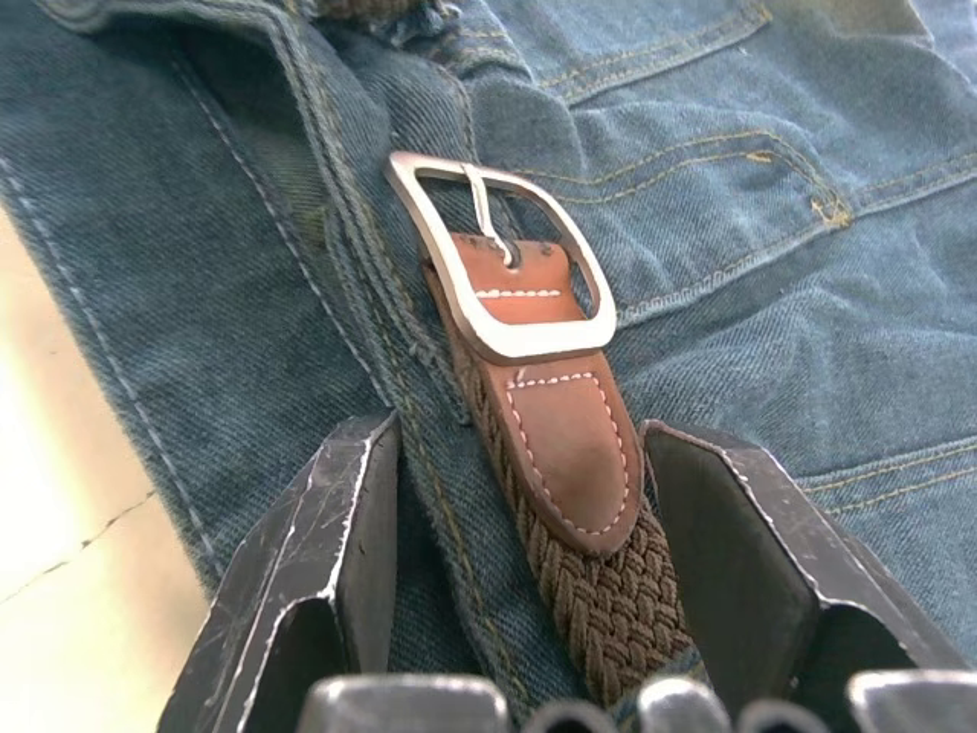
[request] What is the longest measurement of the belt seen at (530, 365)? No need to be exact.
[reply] 99 millimetres
